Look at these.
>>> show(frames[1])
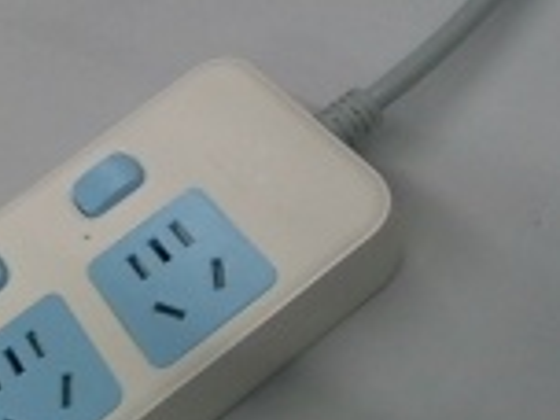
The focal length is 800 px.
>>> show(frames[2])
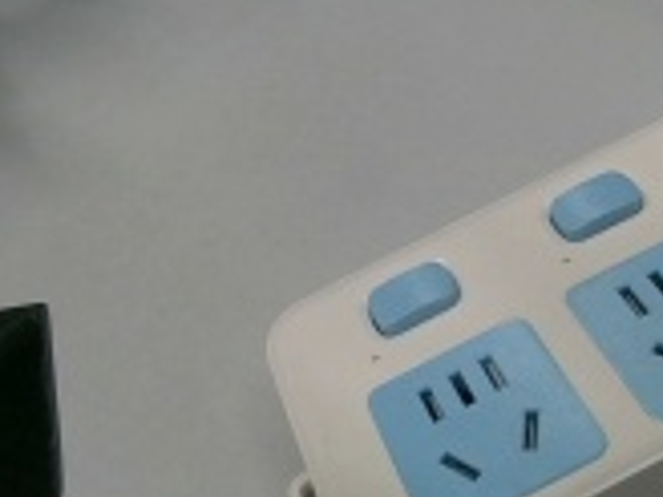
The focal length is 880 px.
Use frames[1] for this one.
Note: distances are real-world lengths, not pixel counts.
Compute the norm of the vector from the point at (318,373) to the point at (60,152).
10.5 cm

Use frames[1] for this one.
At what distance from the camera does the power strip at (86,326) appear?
18.1 cm

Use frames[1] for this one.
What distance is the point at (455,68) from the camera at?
23.3 cm

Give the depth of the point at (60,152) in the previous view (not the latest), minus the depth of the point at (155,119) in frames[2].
-7.0 cm

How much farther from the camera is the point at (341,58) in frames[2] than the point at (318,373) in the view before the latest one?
10.0 cm

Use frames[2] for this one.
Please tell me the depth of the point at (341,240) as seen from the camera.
24.0 cm

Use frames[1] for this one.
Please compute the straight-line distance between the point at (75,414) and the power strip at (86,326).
2.0 cm

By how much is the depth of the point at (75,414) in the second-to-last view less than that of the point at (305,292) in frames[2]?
6.2 cm

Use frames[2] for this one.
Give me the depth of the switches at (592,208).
17.5 cm

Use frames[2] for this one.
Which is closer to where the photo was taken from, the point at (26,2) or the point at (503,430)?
the point at (503,430)

